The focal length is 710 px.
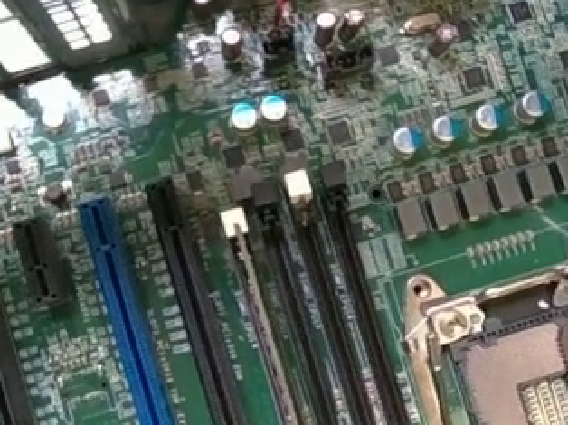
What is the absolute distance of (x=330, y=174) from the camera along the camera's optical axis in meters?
0.20

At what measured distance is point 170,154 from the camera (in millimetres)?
223

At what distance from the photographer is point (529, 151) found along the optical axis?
0.745ft

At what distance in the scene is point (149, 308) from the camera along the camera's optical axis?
0.709 feet

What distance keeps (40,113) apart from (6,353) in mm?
75

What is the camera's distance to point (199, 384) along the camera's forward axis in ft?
0.68

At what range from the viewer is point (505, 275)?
0.727 feet

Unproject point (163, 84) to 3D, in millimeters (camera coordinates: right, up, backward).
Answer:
(-38, 40, -226)

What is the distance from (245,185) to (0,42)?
0.08 metres

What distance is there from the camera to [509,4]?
0.765 ft

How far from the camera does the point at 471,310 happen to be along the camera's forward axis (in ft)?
0.71

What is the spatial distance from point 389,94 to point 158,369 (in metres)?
0.11

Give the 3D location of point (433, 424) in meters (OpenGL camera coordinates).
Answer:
(0.046, -0.065, -0.213)

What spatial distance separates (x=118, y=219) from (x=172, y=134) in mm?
31

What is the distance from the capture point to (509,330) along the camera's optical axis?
0.709ft

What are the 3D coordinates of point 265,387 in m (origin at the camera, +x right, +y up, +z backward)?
(-0.006, -0.054, -0.214)

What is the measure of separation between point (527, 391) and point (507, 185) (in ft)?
0.21

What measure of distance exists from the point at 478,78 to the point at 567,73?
1.11 inches
